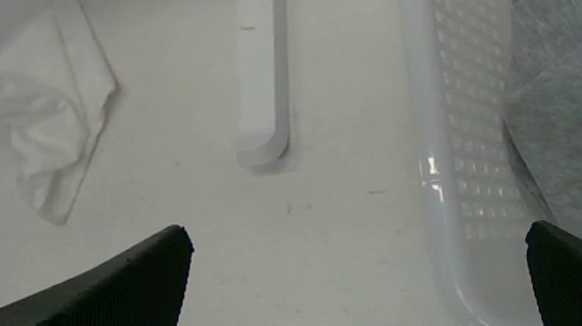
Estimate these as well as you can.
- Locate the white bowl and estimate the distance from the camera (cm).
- This image doesn't seem to have a white bowl in it.
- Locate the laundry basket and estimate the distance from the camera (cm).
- (417, 87), 25.5 centimeters
